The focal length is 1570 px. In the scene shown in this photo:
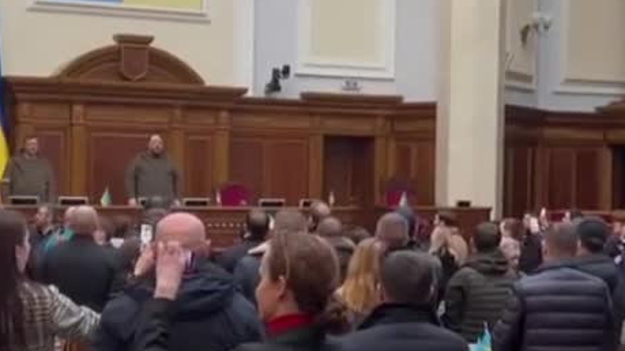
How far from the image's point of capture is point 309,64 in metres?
20.7

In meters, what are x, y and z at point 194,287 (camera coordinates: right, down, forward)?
(-0.33, 0.31, 4.41)

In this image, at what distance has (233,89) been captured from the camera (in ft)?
64.4

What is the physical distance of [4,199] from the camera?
16.4 meters

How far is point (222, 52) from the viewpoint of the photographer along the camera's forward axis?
795 inches

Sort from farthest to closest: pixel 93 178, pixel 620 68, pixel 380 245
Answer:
pixel 620 68 → pixel 93 178 → pixel 380 245

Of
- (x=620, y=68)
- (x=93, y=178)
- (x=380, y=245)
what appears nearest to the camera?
(x=380, y=245)

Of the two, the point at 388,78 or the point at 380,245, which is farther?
the point at 388,78

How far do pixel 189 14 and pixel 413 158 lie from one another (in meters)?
3.59

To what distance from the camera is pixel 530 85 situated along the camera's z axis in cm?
2248

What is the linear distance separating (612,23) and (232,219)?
9237mm

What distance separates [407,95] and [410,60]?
1.57 ft

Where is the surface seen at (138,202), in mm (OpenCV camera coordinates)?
(-1887, 288, 17051)

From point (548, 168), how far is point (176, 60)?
616 centimetres

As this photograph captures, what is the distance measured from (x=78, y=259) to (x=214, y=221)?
24.6 ft

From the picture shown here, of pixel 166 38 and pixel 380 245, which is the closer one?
pixel 380 245

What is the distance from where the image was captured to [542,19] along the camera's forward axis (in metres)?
22.4

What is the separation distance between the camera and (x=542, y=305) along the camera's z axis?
22.4 feet

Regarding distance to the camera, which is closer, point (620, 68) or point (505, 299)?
point (505, 299)

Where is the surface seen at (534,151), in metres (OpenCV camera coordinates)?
(3.18, -0.34, 22.44)

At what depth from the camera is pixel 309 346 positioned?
4108 mm

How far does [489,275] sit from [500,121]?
1249 centimetres

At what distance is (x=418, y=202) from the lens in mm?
20881
